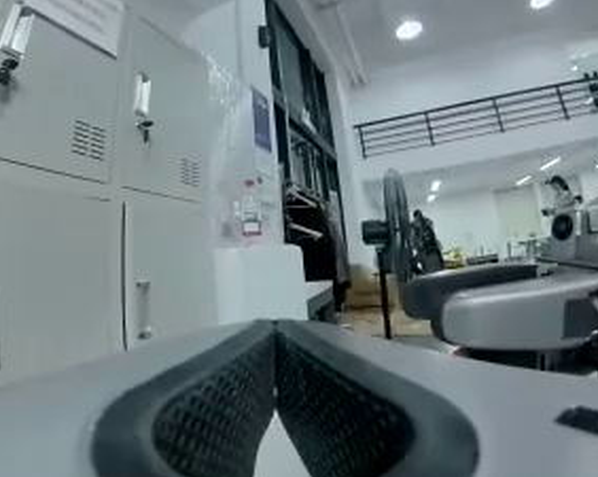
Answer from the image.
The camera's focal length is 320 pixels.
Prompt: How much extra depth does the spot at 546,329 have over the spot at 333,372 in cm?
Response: 5cm

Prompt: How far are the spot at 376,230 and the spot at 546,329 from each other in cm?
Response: 188cm

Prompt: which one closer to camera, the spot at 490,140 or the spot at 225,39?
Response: the spot at 225,39

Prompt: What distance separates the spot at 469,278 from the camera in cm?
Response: 20cm

